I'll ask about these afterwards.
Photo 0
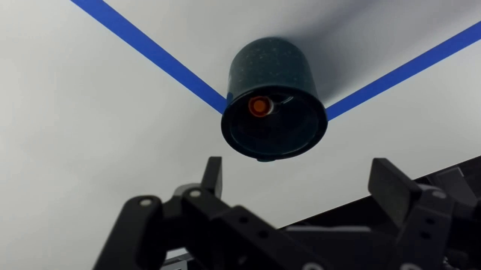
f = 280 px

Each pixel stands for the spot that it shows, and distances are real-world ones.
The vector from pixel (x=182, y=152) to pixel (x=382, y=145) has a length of 0.323m.
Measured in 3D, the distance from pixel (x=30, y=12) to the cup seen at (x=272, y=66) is 0.258m.
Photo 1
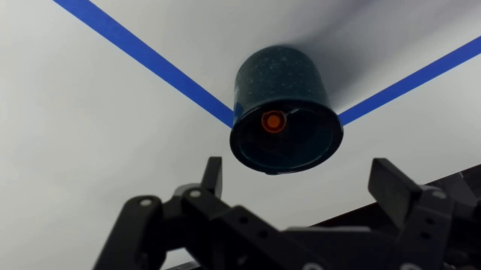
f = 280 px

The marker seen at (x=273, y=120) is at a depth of 0.219m.
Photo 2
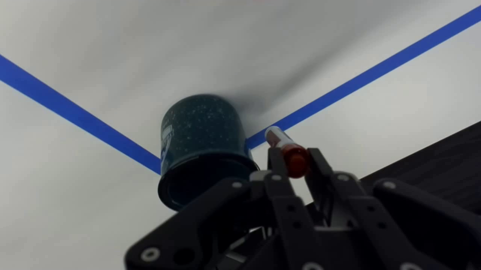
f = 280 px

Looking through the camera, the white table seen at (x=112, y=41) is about 0.250m away.
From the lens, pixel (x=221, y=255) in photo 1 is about 0.100m away.
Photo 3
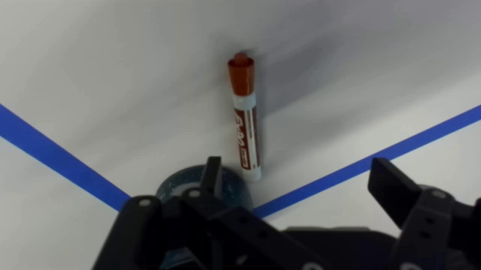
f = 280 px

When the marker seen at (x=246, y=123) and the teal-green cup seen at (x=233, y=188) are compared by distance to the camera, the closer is the marker.
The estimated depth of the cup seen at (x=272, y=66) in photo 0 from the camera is 0.266m.
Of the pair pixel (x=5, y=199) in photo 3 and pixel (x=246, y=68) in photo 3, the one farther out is pixel (x=5, y=199) in photo 3.
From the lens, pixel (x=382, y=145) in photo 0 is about 0.438m away.
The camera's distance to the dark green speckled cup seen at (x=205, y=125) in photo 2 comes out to 0.263m.
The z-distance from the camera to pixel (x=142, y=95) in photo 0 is 0.369m.
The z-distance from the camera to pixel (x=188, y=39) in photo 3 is 0.186m.
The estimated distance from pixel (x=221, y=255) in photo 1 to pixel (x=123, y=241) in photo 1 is 0.034m.
